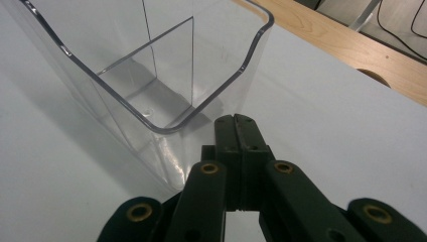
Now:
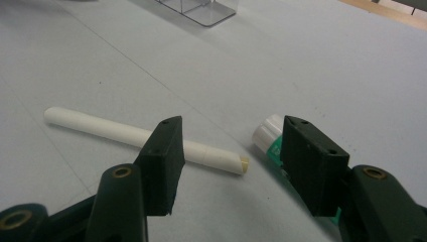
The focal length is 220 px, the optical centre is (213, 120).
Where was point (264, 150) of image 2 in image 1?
out of view
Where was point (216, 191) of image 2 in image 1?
out of view
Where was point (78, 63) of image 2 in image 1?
out of view
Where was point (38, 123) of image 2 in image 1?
out of view
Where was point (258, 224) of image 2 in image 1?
out of view
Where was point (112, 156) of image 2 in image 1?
out of view
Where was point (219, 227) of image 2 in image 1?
out of view
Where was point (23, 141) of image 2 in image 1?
out of view
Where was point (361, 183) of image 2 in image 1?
on the gripper
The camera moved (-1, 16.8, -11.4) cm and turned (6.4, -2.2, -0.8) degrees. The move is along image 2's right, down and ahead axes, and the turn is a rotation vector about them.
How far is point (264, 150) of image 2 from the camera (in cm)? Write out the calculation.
Same point in image 1: out of view, so can't triangulate
Depth by eye ≈ 14.6 cm
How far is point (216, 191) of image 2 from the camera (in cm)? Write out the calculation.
Same point in image 1: out of view, so can't triangulate
Depth by eye ≈ 13.9 cm
